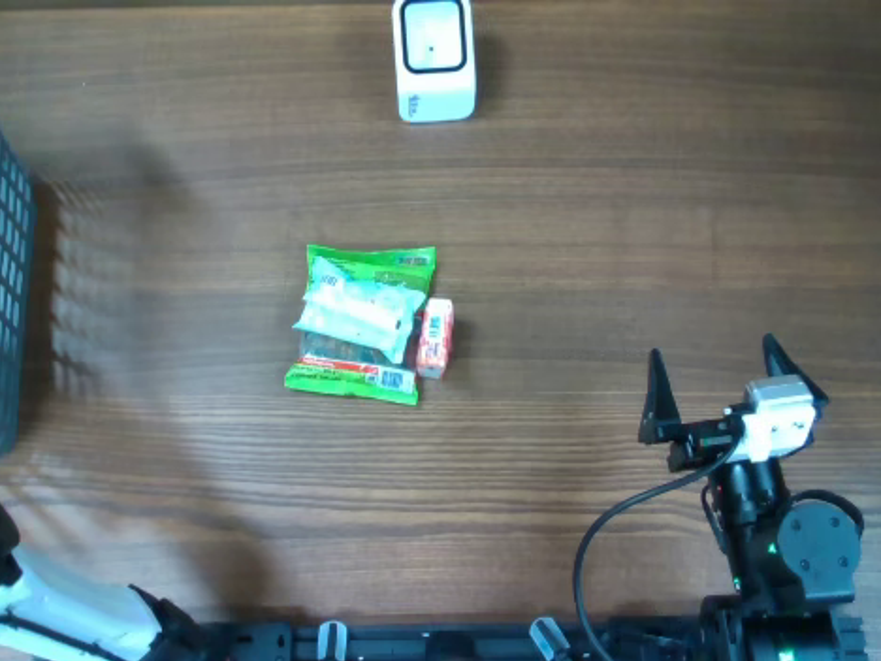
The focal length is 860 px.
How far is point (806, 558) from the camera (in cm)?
58.5
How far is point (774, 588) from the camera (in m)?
0.62
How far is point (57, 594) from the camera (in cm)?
56.9
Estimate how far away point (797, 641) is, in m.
0.63
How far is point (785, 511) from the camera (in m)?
0.59
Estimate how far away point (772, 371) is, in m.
0.74
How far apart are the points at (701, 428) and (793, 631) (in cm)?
16.2
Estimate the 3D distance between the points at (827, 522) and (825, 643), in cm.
10.6
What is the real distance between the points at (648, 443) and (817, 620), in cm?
18.0
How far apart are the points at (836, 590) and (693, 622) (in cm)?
16.4
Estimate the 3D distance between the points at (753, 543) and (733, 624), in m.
0.07
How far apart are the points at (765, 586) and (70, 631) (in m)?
0.50
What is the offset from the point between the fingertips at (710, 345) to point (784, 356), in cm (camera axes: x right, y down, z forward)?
5.3, 0.9, -2.4
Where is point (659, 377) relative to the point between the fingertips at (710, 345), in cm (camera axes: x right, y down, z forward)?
-5.1, 2.6, -2.5
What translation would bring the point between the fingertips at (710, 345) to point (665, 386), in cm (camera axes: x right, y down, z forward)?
-4.9, 3.4, -3.2
